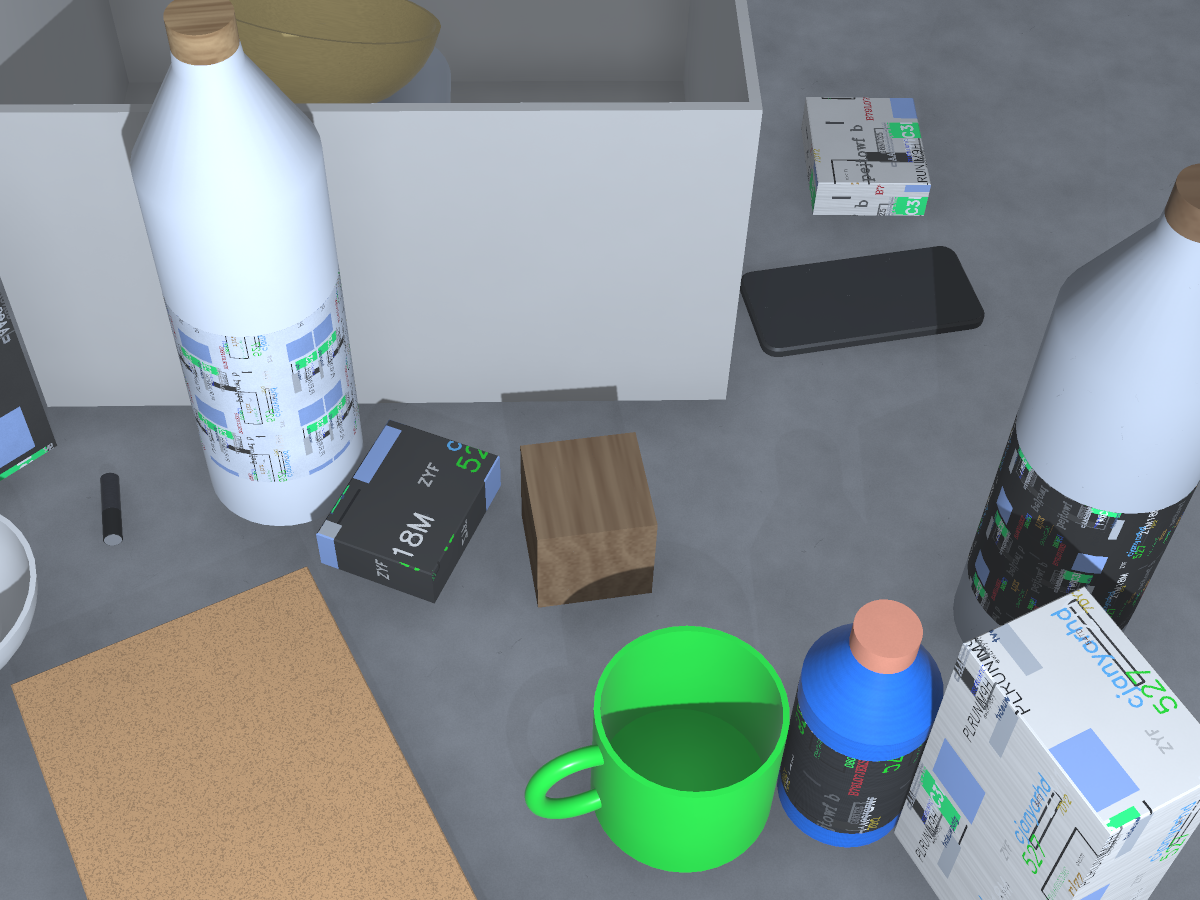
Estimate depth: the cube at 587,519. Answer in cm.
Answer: 85.4cm
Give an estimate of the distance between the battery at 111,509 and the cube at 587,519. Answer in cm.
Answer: 27.0cm
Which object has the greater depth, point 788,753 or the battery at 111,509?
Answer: the battery at 111,509
